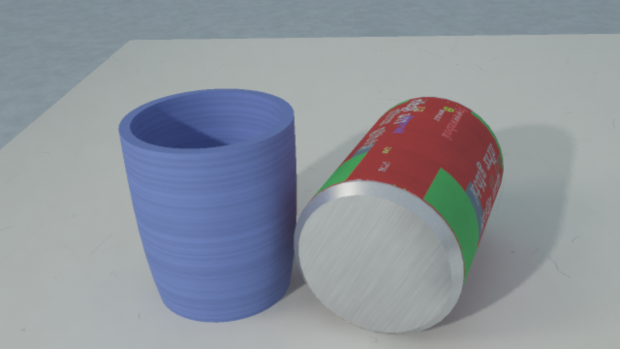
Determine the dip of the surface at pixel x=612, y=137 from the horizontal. 0°
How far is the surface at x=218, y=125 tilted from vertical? 1°
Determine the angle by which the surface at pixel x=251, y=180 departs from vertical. 1°
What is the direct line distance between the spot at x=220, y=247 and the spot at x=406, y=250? 7.8 centimeters
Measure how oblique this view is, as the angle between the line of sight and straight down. 64°
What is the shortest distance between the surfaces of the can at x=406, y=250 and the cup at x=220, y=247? 0.7 centimeters
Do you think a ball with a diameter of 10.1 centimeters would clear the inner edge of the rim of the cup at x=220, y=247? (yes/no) no
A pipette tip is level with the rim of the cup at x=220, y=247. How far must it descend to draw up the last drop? 8.4 centimeters
